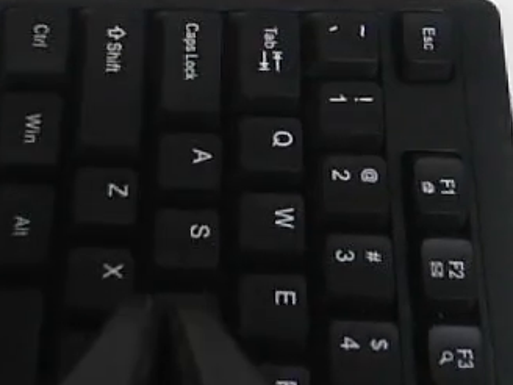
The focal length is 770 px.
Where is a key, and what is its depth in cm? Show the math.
Position in the image: (110, 133)
Endpoints: (82, 83), (143, 86)
Span in the image = √((143 - 82)² + (86 - 83)²) = 61 px
Physical span ≈ 1.5 cm
Distance from the camera = focal length · physical span / span in the image = 770 · 1.5 / 61 = 18.9 cm
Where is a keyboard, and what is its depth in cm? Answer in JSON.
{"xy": [294, 165], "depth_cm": 17.7}
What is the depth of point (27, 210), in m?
0.17
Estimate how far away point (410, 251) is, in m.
0.17
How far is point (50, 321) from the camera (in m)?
0.17
